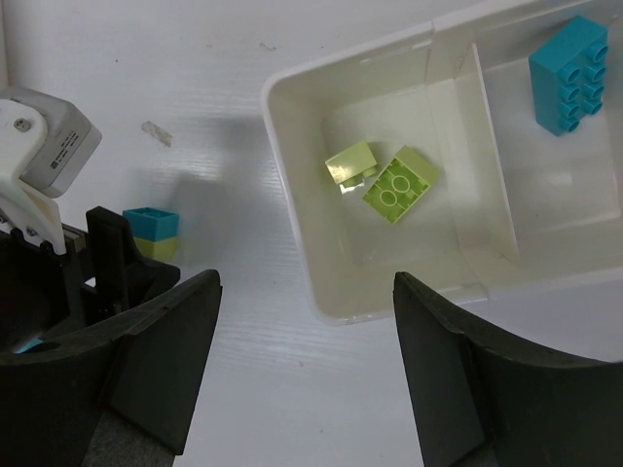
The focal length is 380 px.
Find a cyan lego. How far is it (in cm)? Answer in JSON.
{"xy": [568, 67], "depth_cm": 19.8}
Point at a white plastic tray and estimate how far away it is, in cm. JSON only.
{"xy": [520, 216], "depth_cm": 27.3}
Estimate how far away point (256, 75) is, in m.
0.297
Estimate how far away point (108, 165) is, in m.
0.332
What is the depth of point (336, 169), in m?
0.263
